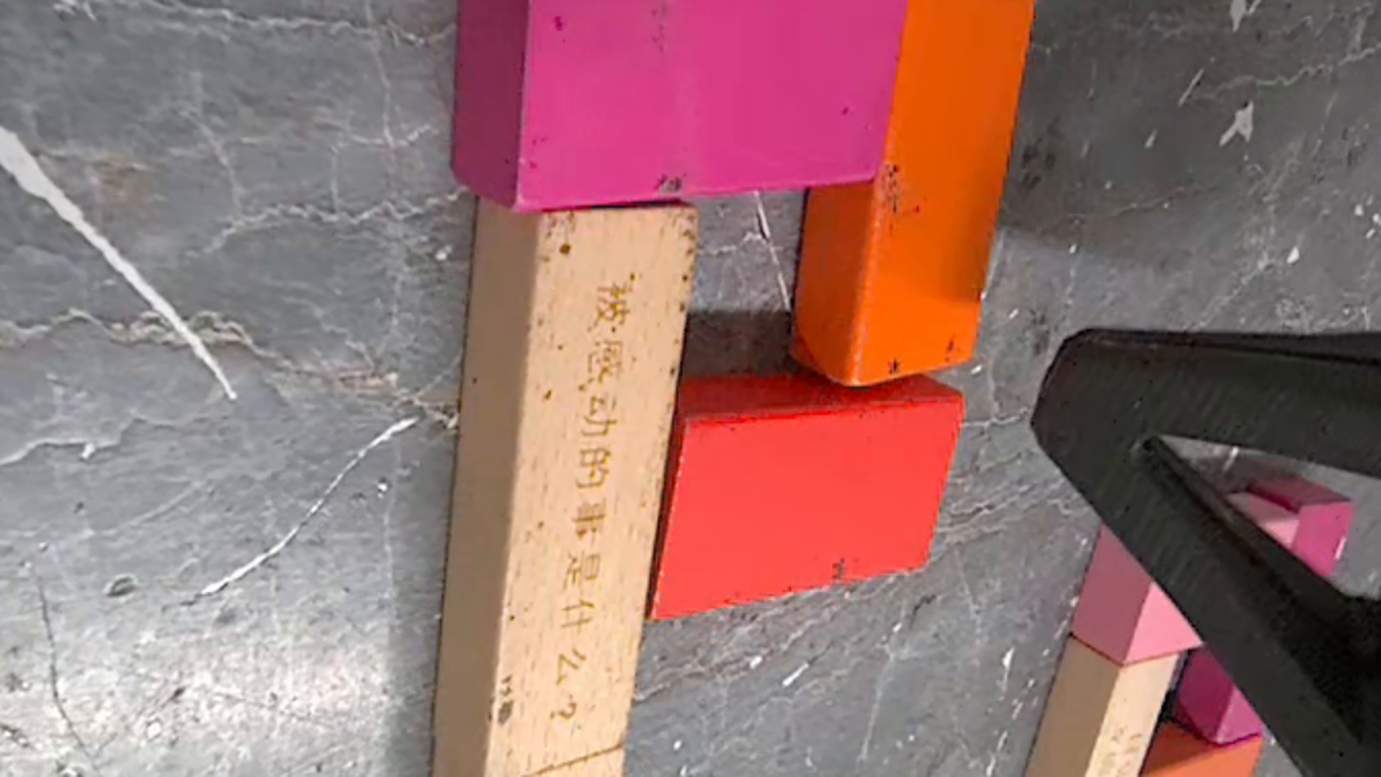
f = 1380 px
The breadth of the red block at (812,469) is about 3 cm.
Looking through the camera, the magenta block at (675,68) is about 16 cm away.
